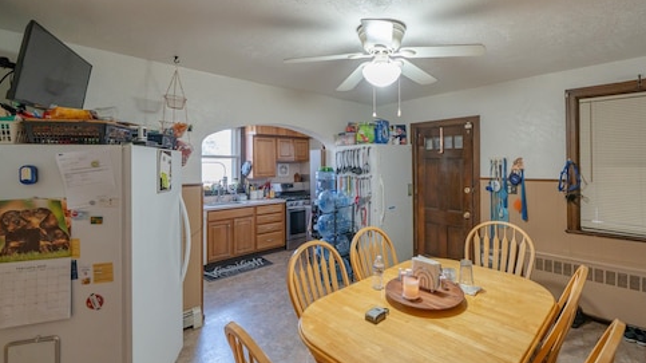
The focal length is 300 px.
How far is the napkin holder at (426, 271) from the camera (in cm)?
170.4
